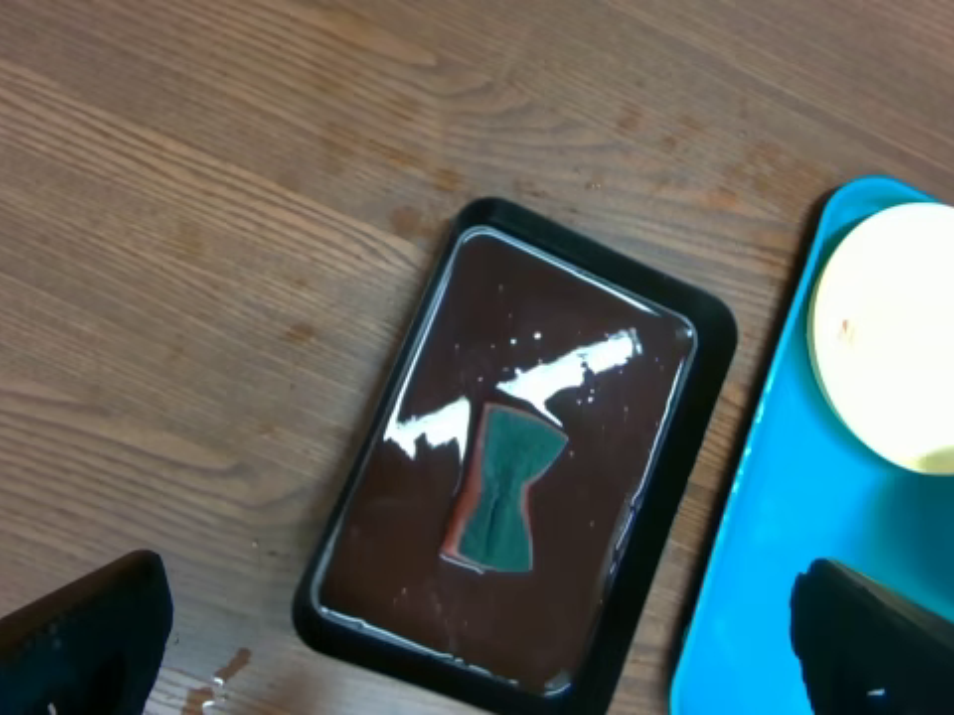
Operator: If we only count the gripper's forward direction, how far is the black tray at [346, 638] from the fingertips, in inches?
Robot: 7.5
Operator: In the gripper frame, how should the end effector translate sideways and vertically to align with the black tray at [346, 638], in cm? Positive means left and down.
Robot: 7.8, 23.6
